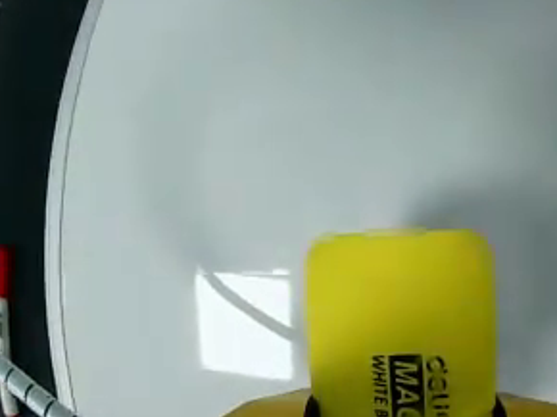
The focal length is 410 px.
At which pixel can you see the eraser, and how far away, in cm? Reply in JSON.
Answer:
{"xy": [400, 387], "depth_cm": 8.8}

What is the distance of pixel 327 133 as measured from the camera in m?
0.186

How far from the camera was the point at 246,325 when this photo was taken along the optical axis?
7.62 inches

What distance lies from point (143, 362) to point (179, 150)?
118mm

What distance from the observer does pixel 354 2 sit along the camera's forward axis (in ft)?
0.612

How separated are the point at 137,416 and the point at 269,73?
0.681 ft

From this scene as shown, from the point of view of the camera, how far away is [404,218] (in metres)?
0.173

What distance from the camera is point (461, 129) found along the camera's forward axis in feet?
0.546

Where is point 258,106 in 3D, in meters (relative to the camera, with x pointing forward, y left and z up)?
(0.198, 0.012, 0.050)

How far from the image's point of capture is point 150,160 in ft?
0.709

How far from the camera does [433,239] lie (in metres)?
0.093

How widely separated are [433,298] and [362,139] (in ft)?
0.345

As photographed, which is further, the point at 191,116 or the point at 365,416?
the point at 191,116

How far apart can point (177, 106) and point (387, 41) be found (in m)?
0.114

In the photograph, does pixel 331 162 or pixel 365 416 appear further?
pixel 331 162

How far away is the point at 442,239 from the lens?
0.092 meters

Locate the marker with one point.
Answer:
(2,310)

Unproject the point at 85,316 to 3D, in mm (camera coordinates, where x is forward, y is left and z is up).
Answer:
(229, 126, -63)

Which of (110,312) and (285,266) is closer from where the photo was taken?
(285,266)
